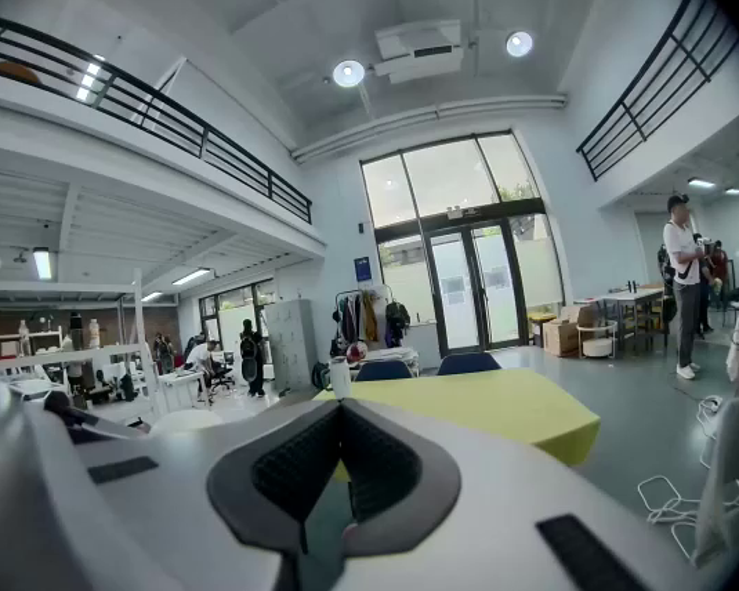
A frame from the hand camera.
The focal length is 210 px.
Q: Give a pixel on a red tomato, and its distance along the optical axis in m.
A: I can't spot any red tomato.
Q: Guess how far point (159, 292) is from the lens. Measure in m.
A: 3.61 meters
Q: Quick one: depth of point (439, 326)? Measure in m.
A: 3.88 meters
